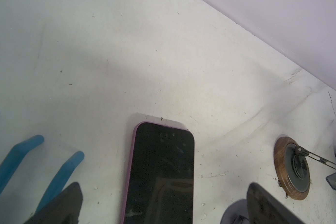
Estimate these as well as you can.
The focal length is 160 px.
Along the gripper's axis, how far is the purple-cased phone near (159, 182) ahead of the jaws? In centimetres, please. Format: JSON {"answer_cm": 4.4}
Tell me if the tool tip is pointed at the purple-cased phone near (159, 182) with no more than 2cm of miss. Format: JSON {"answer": false}
